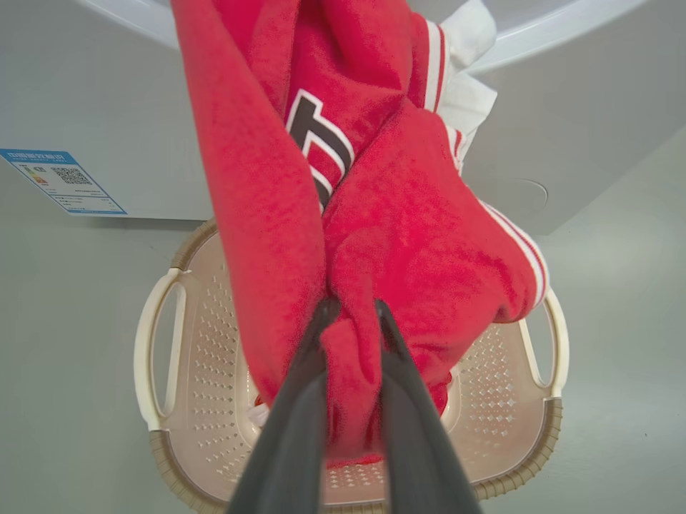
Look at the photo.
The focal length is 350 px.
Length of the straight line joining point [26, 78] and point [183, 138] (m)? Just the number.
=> 0.100
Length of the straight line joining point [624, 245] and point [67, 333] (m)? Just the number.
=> 0.684
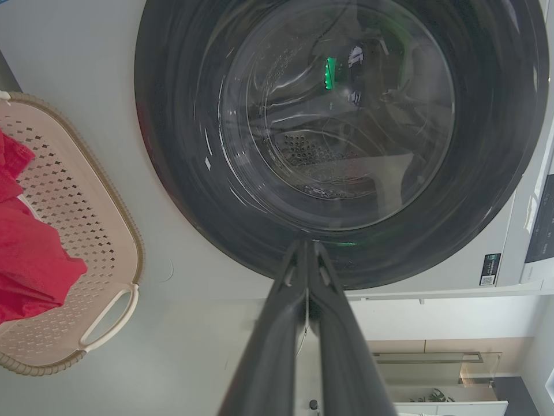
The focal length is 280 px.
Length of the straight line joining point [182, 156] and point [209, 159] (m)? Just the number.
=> 0.032
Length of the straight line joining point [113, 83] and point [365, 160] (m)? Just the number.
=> 0.335
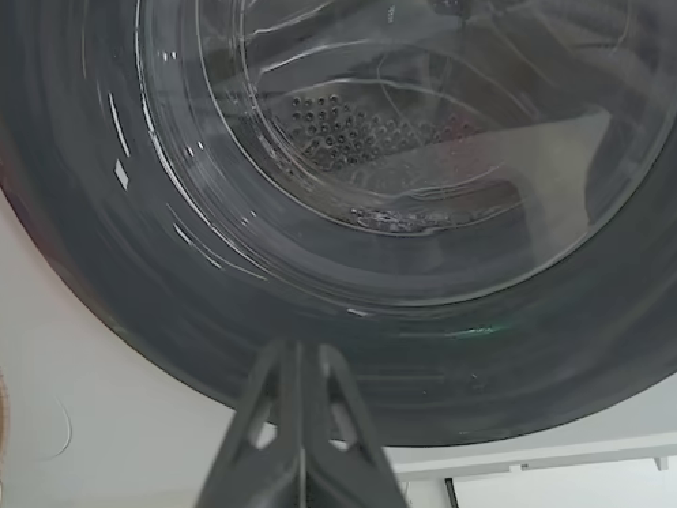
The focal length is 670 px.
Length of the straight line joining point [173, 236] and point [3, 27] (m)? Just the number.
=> 0.144
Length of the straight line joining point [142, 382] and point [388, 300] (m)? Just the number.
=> 0.197
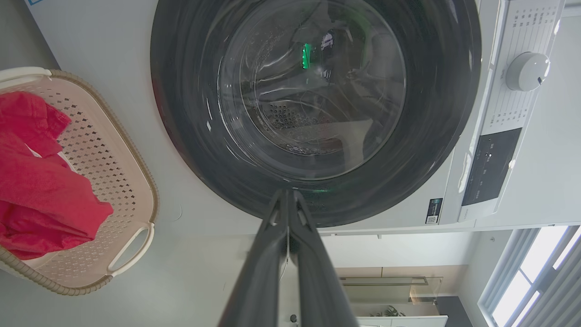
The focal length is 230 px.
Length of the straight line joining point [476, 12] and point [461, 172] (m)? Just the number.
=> 0.230
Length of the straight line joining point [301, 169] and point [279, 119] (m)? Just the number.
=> 0.101
